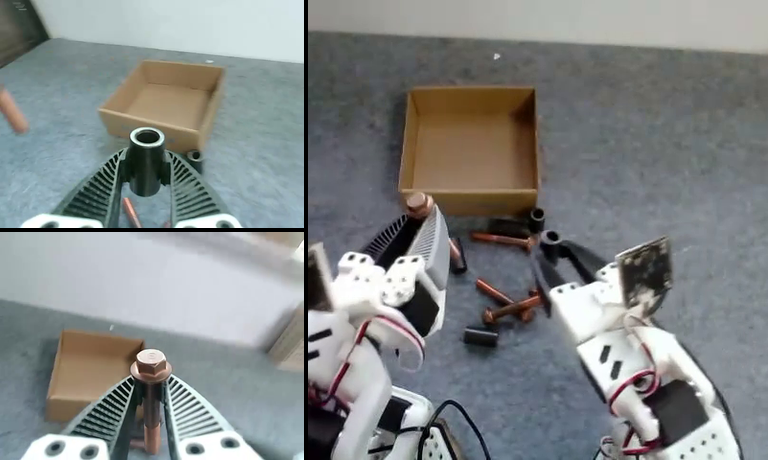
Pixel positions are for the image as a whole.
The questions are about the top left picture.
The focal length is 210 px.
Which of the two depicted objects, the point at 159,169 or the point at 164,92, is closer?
the point at 159,169

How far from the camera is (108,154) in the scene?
31.3cm

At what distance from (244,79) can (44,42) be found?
62.9cm

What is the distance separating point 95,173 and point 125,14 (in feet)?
1.622

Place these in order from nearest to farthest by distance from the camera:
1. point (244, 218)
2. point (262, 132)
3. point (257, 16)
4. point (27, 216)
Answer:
1. point (244, 218)
2. point (27, 216)
3. point (262, 132)
4. point (257, 16)

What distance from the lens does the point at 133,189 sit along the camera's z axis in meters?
0.122

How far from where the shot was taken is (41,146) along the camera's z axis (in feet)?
1.139

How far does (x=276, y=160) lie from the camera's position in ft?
0.873

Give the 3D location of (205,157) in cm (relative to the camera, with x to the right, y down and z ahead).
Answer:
(6.3, 5.7, 28.5)

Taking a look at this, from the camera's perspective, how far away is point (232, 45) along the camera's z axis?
17.59 inches

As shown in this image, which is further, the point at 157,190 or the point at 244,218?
the point at 244,218

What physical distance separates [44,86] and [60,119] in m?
0.144

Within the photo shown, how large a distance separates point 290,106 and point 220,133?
12.0cm

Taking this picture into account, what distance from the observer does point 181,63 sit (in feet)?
1.210

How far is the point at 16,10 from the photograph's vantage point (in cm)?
63.5

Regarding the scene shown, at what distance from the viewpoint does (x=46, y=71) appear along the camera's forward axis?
0.540 m

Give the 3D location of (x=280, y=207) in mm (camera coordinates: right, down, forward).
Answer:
(129, 98, 225)
